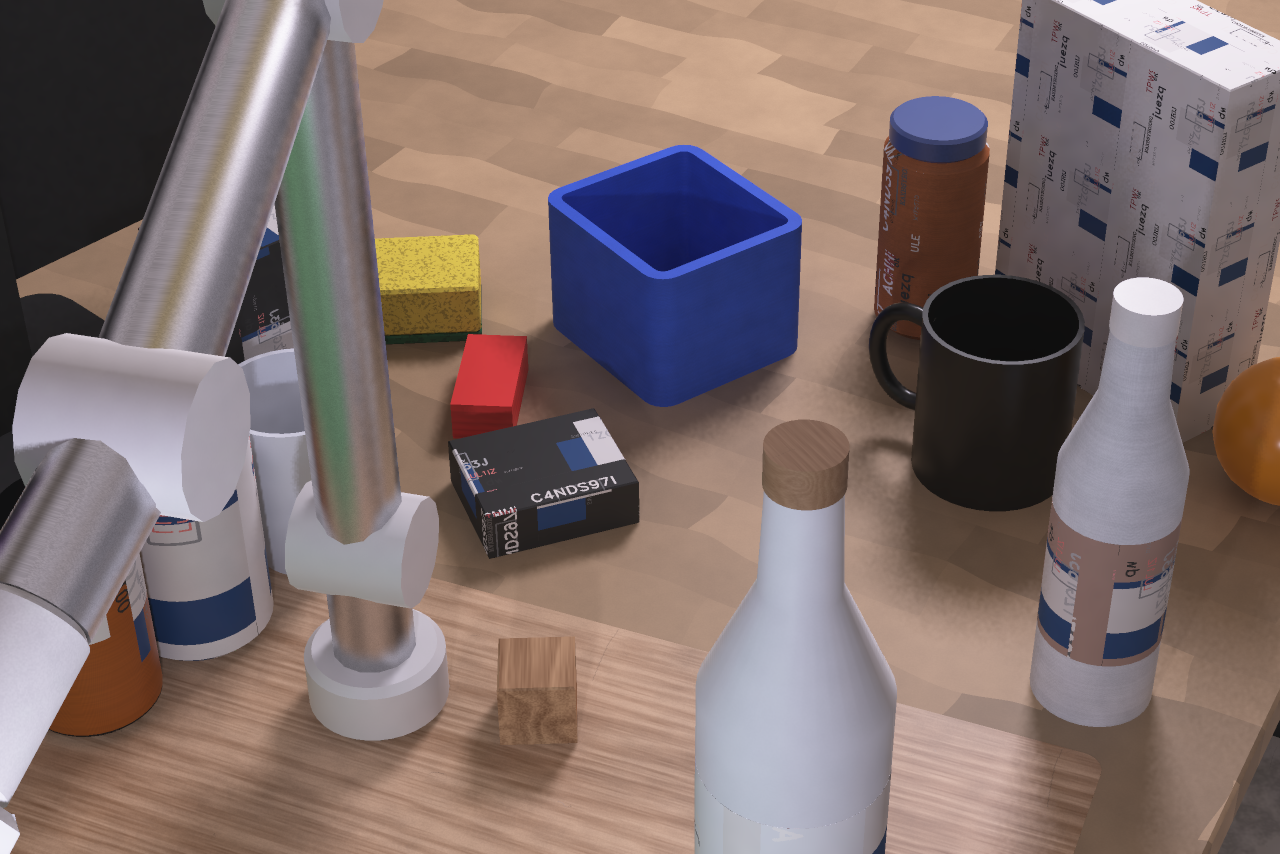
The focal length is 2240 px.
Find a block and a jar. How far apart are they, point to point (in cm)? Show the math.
Block: at (489, 384), depth ≈ 128.4 cm
Jar: at (930, 201), depth ≈ 129.3 cm
Difference in the image plane ≈ 27.5 cm
Depth difference = 129.3 - 128.4 = 0.9 cm
Total distance = sqrt(difference in the image plane^2 + depth difference^2) = sqrt(27.5^2 + 0.9^2) = 27.5 cm
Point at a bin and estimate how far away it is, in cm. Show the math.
Position in the image: (689, 304)
Edges: (636, 159), (719, 385)
Size in pixels = sqrt((719 - 636)^2 + (385 - 159)^2) = 241 px
Real size ≈ 15.0 cm
Depth = focal length * real size / size in pixels = 2240 * 15.0 / 241 = 139.4 cm
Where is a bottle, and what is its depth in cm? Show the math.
Position in the image: (1114, 523)
Edges: (1053, 492), (1182, 511)
Size in pixels = sqrt((1182 - 1053)^2 + (511 - 492)^2) = 130 px
Real size ≈ 5.8 cm
Depth = focal length * real size / size in pixels = 2240 * 5.8 / 130 = 99.9 cm
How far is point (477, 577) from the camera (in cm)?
118.5
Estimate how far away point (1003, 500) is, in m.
1.220
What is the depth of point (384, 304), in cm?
134.2
